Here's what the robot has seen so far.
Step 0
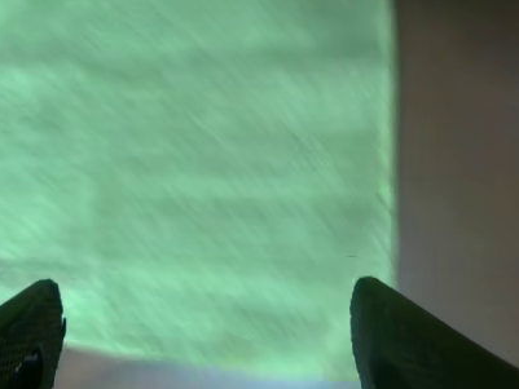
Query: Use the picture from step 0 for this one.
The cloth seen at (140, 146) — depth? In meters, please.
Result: 0.22 m
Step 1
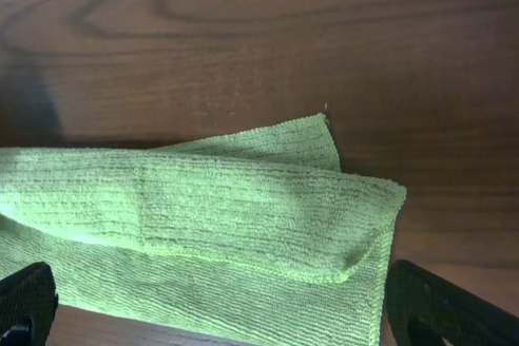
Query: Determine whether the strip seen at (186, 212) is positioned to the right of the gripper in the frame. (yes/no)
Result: no
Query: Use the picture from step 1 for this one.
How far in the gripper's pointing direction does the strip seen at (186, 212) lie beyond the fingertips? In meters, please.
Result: 0.10 m
